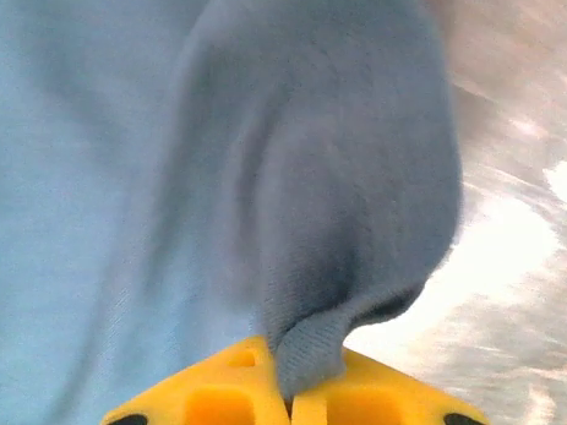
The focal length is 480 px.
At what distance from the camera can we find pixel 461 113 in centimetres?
10.3

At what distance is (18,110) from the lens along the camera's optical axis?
126mm

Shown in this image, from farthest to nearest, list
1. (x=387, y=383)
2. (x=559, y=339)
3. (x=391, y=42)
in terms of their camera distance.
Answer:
(x=559, y=339)
(x=391, y=42)
(x=387, y=383)

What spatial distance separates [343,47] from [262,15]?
0.063 ft

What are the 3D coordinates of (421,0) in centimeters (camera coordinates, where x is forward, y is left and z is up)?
(9.5, -2.8, 4.3)

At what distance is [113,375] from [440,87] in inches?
5.05

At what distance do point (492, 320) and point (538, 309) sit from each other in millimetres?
11

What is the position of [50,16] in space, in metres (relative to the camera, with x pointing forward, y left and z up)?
(0.114, 0.057, 0.048)

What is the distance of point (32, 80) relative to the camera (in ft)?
0.398

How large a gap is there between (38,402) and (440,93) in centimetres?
16.5

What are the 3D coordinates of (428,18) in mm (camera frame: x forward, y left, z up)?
(96, -30, 40)

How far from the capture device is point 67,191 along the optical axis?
0.441 feet

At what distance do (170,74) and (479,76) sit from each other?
0.070 metres

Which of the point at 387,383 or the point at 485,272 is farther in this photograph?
the point at 485,272

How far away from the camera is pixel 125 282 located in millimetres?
139

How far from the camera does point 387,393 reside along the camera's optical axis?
0.071 m

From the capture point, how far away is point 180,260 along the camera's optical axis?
0.431 feet

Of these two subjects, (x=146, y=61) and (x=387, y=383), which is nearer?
(x=387, y=383)

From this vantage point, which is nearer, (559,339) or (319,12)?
(319,12)

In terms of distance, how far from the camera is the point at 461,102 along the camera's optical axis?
0.102 meters

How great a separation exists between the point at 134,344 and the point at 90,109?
0.070 metres

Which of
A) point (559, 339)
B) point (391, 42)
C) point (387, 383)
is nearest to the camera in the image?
point (387, 383)

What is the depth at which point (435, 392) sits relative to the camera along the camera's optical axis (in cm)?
7.1
